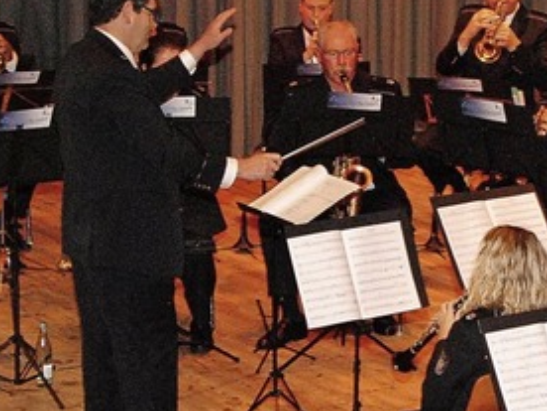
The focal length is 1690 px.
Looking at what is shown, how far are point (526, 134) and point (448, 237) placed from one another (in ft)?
4.98

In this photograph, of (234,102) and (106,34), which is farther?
(234,102)

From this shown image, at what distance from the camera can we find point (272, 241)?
26.5ft

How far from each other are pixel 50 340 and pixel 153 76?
2727mm

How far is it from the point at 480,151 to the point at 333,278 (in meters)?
2.21

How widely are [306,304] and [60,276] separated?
4.04 m

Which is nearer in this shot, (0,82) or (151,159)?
(151,159)

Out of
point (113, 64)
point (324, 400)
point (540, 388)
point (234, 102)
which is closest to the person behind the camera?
point (540, 388)

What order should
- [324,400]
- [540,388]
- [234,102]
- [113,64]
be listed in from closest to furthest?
[540,388] < [113,64] < [324,400] < [234,102]

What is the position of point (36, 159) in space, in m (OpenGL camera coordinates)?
(-1.01, 0.20, -7.36)

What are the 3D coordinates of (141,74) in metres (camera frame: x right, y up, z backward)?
(-0.44, 0.44, -5.76)

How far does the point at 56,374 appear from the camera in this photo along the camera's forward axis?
310 inches

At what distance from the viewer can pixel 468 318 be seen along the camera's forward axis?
17.3 ft

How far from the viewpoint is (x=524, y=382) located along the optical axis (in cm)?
476

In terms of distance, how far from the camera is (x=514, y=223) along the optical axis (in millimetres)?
6222

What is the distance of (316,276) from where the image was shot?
569 centimetres

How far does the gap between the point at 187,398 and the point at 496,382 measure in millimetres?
2967

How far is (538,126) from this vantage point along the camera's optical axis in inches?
307

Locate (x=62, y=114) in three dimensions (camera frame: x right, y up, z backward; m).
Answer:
(-0.72, 0.31, -5.83)

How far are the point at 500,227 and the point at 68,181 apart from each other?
1.51 meters

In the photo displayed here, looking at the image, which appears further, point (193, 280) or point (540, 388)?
point (193, 280)

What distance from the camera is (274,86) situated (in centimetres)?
905

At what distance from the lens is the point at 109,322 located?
232 inches
